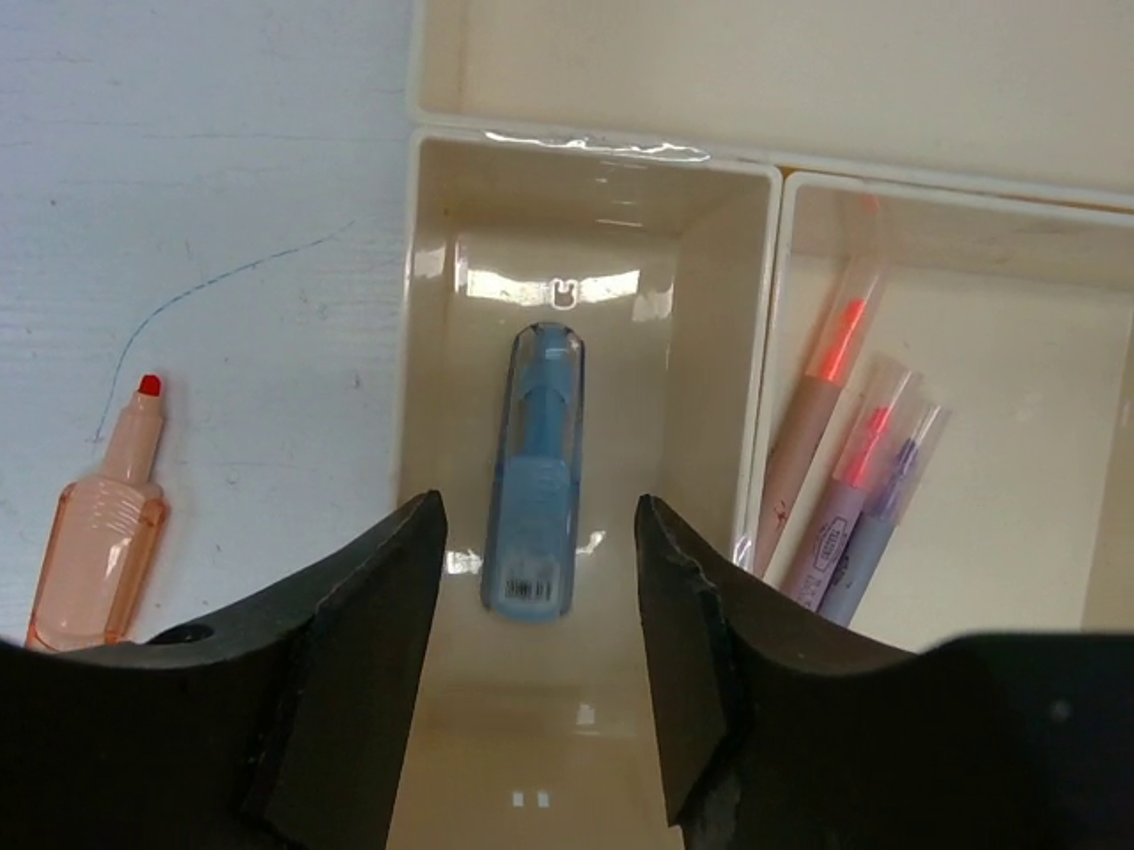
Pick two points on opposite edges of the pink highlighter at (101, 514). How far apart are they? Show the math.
Real span ≈ 2.7 cm
Edges: (59, 500), (158, 533)
Span in pixels = √((158 - 59)² + (533 - 500)²) = 104 px
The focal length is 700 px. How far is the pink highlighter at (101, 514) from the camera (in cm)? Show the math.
Distance = focal length · real span / span in pixels = 700 · 2.7 / 104 = 18.2 cm
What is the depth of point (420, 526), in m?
0.127
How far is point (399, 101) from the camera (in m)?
0.197
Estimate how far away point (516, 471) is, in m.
0.176
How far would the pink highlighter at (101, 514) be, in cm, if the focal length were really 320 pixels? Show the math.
Distance = focal length · real span / span in pixels = 320 · 2.7 / 104 = 8.3 cm
